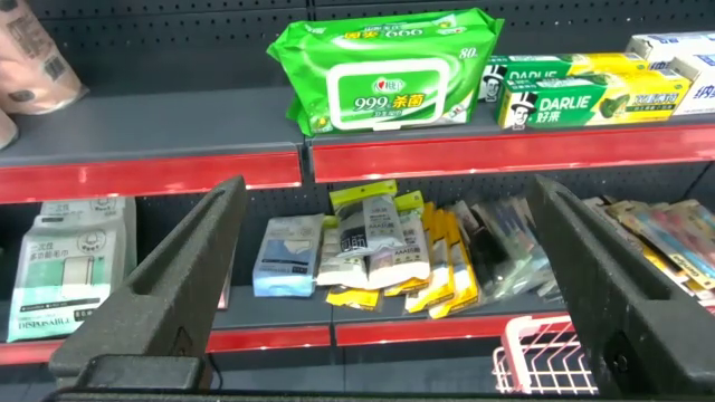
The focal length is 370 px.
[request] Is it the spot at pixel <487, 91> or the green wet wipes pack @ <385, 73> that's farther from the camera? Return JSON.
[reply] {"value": "spot at pixel <487, 91>"}
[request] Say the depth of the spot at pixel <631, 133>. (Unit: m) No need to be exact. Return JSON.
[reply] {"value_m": 0.41}
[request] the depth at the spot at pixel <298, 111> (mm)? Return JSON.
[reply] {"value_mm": 414}
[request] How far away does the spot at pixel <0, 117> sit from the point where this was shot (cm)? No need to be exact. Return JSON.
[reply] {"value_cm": 41}
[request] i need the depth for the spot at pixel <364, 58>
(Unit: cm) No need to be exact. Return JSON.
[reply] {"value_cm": 34}
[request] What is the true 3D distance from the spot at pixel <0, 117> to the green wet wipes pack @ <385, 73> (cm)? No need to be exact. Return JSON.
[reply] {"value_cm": 44}
